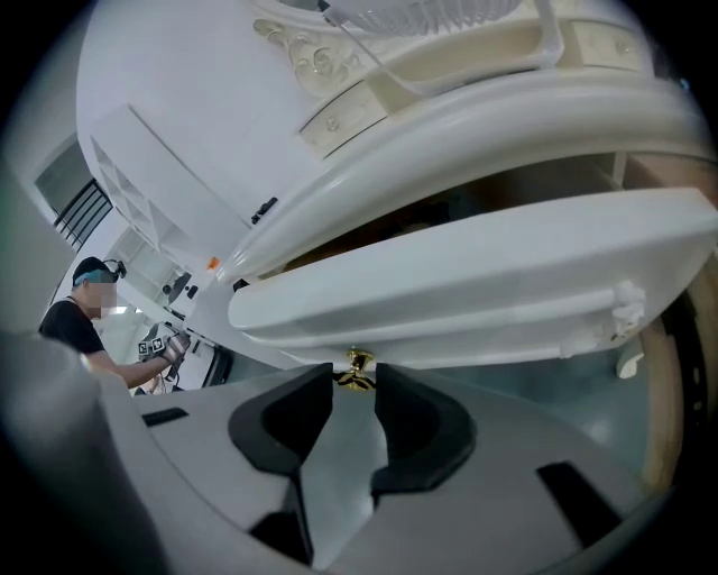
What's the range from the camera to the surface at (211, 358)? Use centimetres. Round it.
161 centimetres
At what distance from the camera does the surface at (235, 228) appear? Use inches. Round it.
29 inches
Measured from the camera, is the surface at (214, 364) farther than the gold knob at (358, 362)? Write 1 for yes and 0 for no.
1
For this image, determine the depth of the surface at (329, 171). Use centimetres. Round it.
7 centimetres
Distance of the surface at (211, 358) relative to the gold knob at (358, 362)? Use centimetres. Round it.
249 centimetres
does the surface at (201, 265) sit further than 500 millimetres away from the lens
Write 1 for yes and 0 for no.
1
